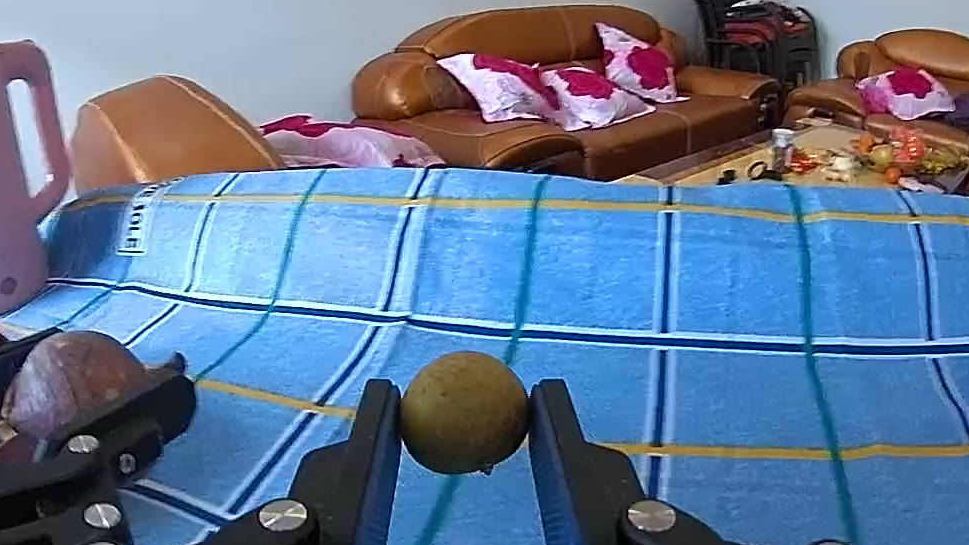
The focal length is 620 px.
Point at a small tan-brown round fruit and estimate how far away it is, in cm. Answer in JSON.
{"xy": [463, 423], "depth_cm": 10.8}
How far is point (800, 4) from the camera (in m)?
3.449
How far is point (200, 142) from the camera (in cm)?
113.3
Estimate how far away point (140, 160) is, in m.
1.073
